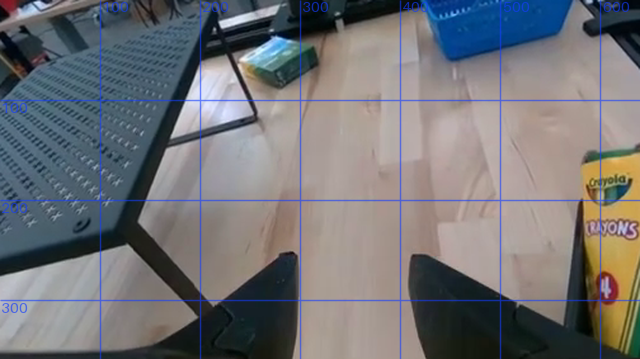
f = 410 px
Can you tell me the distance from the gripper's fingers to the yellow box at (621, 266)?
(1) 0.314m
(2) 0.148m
2
